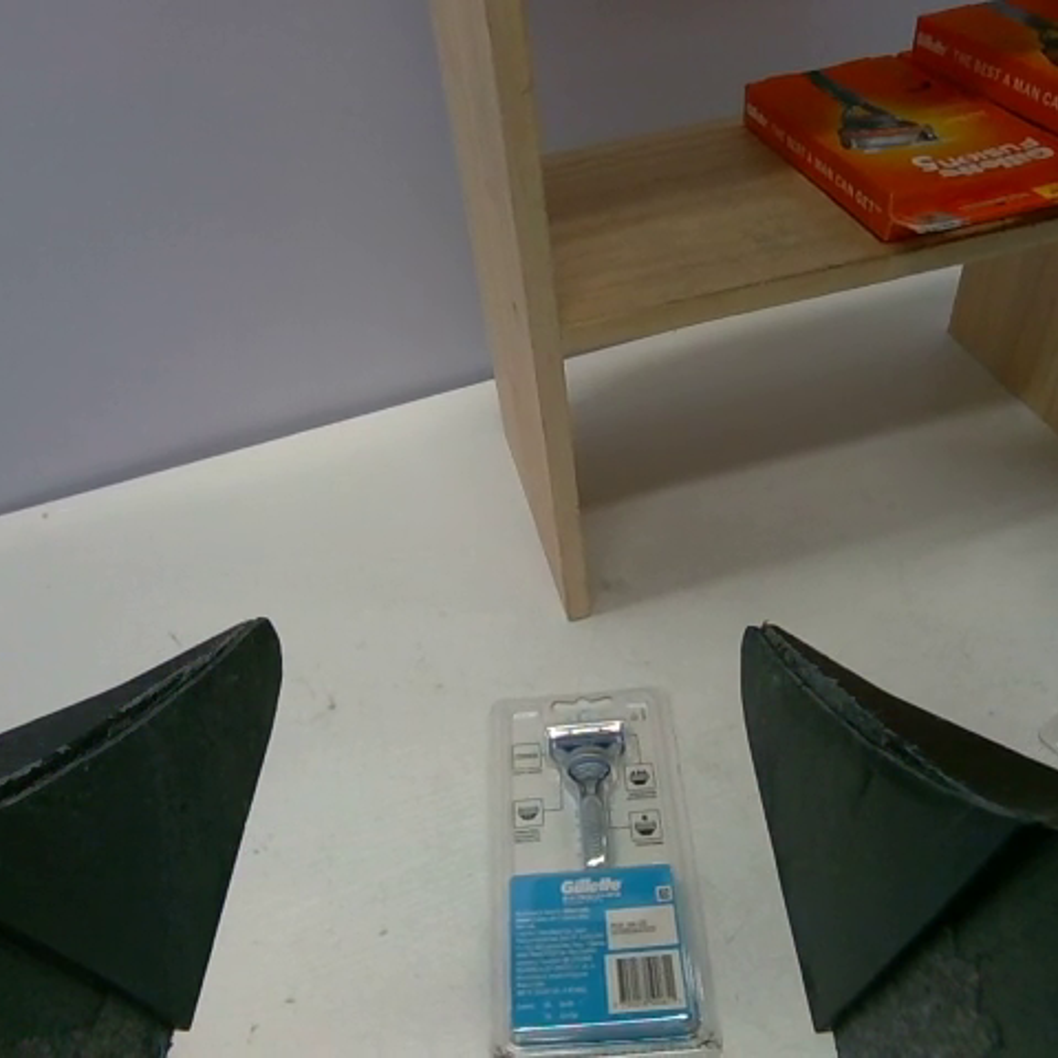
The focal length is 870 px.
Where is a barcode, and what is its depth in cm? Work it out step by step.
Location: (642, 979)
Edge pixels: (611, 985), (677, 979)
Span in pixels = √((677 − 611)² + (985 − 979)²) = 66 px
Real span ≈ 2.9 cm
Distance from the camera = focal length × real span / span in pixels = 870 × 2.9 / 66 = 38.2 cm
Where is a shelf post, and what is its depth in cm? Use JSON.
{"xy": [486, 56], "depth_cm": 32.5}
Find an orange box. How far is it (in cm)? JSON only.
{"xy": [911, 153], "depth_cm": 44.1}
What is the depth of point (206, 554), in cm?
63.2
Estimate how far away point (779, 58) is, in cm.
60.6
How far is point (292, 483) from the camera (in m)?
0.674
